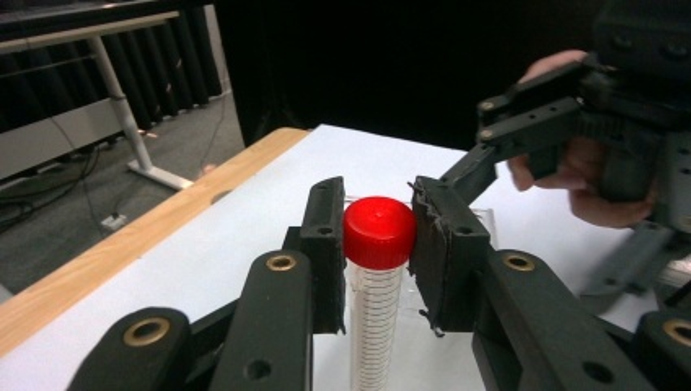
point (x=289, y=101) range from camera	154 centimeters
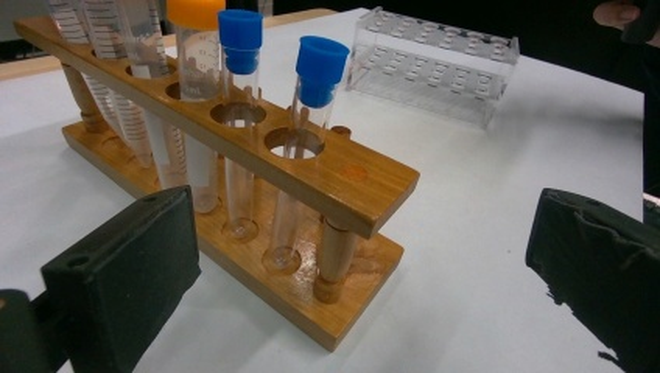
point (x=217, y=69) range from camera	14 centimeters
